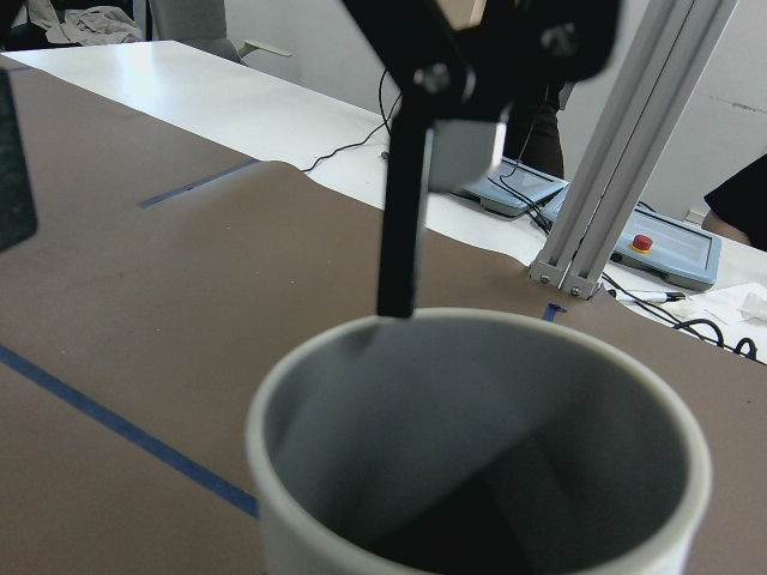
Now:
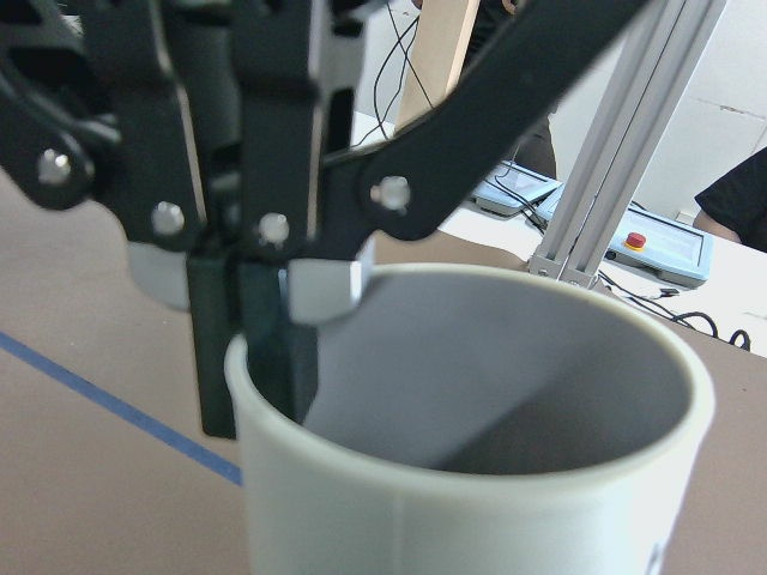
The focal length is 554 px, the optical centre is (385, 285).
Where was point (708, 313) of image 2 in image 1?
[714, 320]
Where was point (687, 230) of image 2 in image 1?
[695, 232]
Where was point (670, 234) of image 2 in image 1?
[678, 235]
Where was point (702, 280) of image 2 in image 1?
[710, 284]
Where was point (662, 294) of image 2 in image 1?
[668, 298]
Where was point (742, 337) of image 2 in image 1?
[748, 345]
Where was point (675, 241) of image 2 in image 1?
[682, 243]
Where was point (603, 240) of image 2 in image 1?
[606, 246]
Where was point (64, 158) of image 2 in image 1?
out of view
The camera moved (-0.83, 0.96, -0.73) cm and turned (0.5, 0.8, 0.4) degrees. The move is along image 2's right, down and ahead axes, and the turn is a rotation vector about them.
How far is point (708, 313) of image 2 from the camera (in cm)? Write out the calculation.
Match in image 1: (714, 320)
Lens distortion: small
Without the rotation = (714, 320) rotated by (-0.5, -0.8, -0.4) degrees = (704, 322)
Shift in y = 322 - 313 = 9 px, too small to triangulate
Depth: about 83.5 cm
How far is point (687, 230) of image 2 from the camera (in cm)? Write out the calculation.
Match in image 1: (695, 232)
Lens distortion: small
Without the rotation = (695, 232) rotated by (-0.5, -0.8, -0.4) degrees = (684, 235)
Shift in y = 235 - 230 = 5 px, too small to triangulate
Depth: about 104.3 cm
